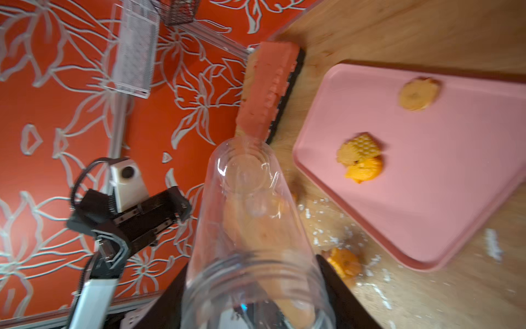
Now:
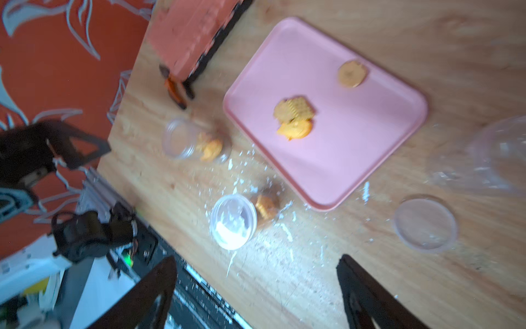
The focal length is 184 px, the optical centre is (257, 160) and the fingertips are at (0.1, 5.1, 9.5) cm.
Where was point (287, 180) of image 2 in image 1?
[367, 230]
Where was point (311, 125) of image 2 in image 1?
[381, 163]
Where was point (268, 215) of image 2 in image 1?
[345, 273]
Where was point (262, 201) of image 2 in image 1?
[337, 256]
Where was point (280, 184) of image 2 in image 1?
[361, 234]
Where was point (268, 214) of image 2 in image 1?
[346, 271]
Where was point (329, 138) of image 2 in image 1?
[410, 175]
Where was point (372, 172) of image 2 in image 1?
[492, 212]
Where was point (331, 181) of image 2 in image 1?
[428, 228]
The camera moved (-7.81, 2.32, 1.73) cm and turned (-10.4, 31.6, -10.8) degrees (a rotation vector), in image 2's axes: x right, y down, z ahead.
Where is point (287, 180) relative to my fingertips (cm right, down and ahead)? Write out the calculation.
Match in image 1: (367, 230)
Lens distortion: small
Without the rotation = (367, 230) rotated by (10.4, -31.6, 10.8) degrees = (244, 194)
Parallax in x = 244 - 287 = -43 px
Pixels from centre = 244 - 257 = -13 px
Depth = (focal length * move right - pixels from centre * move ahead) / parallax = (184 * (-7.81) - (-13) * 1.73) / (-43) = (-1437.04 - (-22.49)) / (-43) = -1414.55 / (-43) = 32.9 cm
Right of the camera ~ 5.4 cm
Down from the camera ~ 3.3 cm
Offset = (right, down, depth) - fingertips = (5.4, 3.3, 32.9) - (0.1, 5.1, 9.5) = (5.3, -1.8, 23.4) cm
Would closing now pinch that exact spot? no
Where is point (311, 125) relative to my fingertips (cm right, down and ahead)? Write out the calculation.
Match in image 1: (381, 163)
Lens distortion: small
Without the rotation = (381, 163) rotated by (10.4, -31.6, 10.8) degrees = (266, 142)
Parallax in x = 266 - 311 = -45 px
Pixels from centre = 266 - 257 = 9 px
Depth = (focal length * move right - pixels from centre * move ahead) / parallax = (184 * (-7.81) - 9 * 1.73) / (-45) = (-1437.04 - 15.57) / (-45) = -1452.61 / (-45) = 32.3 cm
Right of the camera ~ 9.4 cm
Down from the camera ~ -5.7 cm
Offset = (right, down, depth) - fingertips = (9.4, -5.7, 32.3) - (0.1, 5.1, 9.5) = (9.3, -10.8, 22.8) cm
Would closing now pinch that exact spot? no
